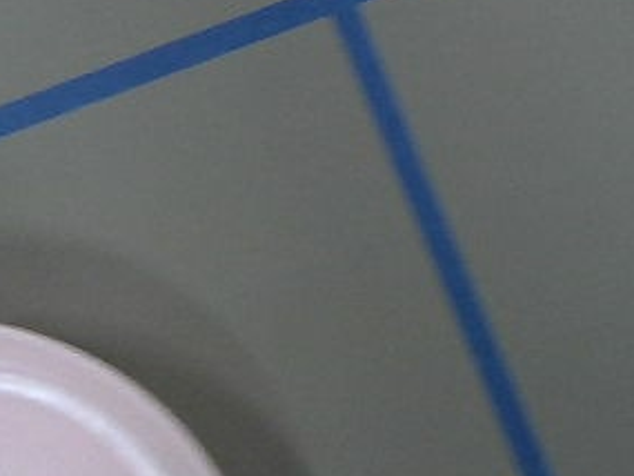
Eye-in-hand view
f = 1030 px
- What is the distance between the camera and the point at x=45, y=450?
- 350 millimeters
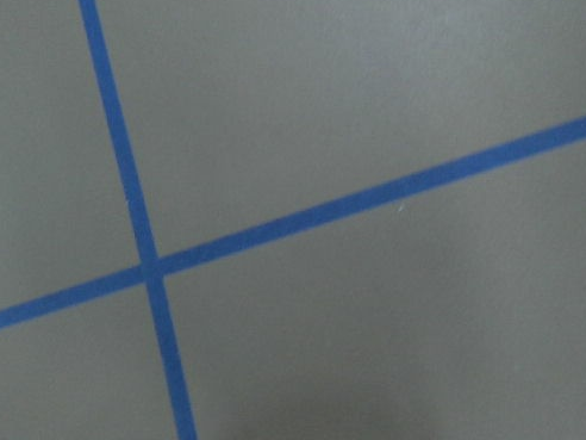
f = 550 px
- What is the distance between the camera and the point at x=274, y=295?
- 274 millimeters
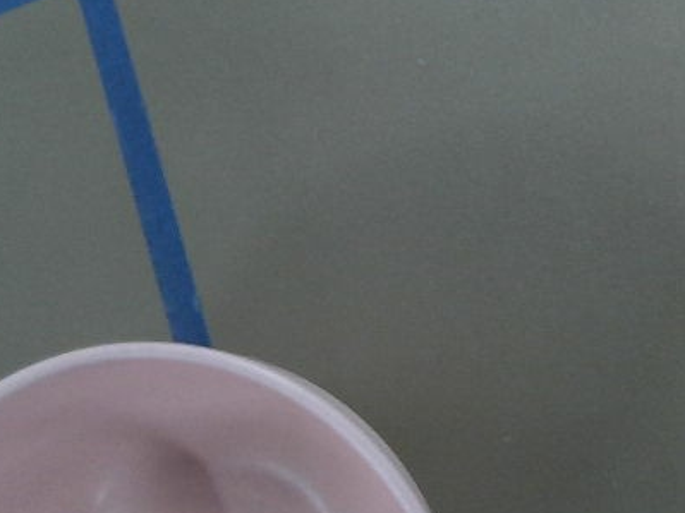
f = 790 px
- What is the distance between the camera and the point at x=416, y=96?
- 204 millimeters
